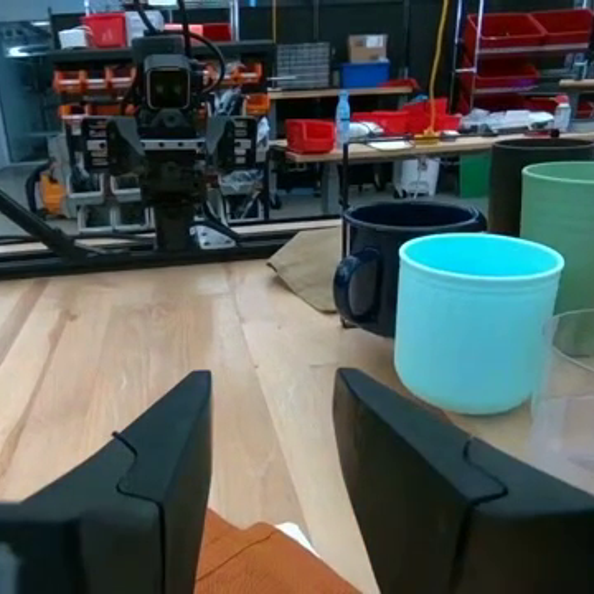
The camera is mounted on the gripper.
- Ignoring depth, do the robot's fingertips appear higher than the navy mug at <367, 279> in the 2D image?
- no
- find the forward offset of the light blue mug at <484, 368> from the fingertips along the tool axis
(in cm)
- approximately 16.3 cm
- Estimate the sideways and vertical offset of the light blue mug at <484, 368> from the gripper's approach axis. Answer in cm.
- 13.4 cm to the right, 8.2 cm down
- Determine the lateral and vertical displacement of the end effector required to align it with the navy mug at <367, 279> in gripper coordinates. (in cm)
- 9.9 cm to the right, 7.1 cm down
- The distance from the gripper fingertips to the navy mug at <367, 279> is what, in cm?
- approximately 30.9 cm
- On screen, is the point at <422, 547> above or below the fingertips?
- below
